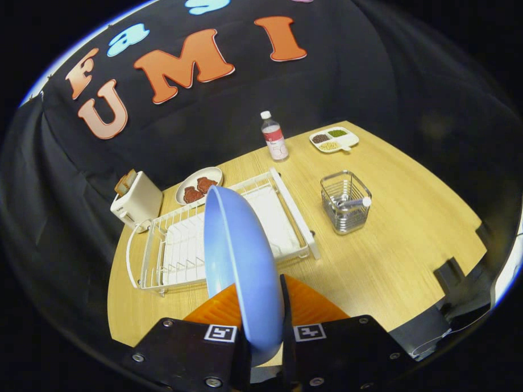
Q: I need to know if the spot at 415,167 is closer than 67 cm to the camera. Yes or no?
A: Yes
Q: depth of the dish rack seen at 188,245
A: 44.1 cm
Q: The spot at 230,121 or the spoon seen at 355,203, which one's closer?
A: The spoon seen at 355,203
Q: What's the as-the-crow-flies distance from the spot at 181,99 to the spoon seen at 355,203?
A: 71.5 cm
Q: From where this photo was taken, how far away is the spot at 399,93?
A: 51.9 cm
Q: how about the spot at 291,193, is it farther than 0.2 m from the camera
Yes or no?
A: Yes
